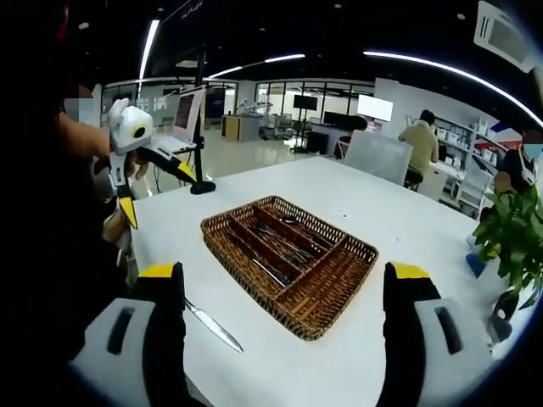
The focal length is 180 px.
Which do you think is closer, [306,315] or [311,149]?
[306,315]

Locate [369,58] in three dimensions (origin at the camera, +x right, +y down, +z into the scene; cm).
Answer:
(224.8, -332.5, 324.0)

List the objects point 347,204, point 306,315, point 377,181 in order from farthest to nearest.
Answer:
point 377,181 → point 347,204 → point 306,315

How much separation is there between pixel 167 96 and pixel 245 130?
3272 millimetres

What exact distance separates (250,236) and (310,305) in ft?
0.662

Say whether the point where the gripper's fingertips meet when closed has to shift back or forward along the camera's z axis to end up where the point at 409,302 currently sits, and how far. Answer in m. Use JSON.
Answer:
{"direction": "back", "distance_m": 0.074}

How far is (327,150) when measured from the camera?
15.483ft

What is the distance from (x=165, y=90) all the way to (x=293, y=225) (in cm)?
674.5

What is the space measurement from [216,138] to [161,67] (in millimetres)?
3201

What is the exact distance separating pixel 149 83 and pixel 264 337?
277.00 inches

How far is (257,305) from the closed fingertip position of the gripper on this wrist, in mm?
216

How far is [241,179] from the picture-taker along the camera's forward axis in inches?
30.46

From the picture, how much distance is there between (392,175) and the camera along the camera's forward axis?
38.25 inches

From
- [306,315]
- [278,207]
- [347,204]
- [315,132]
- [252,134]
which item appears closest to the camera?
[306,315]

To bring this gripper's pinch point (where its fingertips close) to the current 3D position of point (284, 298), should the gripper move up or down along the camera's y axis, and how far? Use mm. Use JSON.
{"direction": "down", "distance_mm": 135}

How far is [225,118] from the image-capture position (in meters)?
5.171

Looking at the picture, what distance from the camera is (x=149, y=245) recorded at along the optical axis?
0.346 m

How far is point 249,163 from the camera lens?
11.520 feet

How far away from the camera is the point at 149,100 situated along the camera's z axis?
432.7 cm

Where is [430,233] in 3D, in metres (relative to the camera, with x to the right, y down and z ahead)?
(0.560, 0.169, 0.482)

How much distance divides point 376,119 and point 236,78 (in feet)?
17.677

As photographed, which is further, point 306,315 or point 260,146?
point 260,146

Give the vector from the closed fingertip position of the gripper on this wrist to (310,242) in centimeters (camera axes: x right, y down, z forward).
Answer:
(5.5, 6.6, 26.3)

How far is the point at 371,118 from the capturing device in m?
2.763

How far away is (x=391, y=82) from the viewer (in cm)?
392.4

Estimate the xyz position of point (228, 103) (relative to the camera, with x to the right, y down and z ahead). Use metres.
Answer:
(-1.949, -3.157, 5.949)

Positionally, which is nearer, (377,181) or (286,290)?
(286,290)
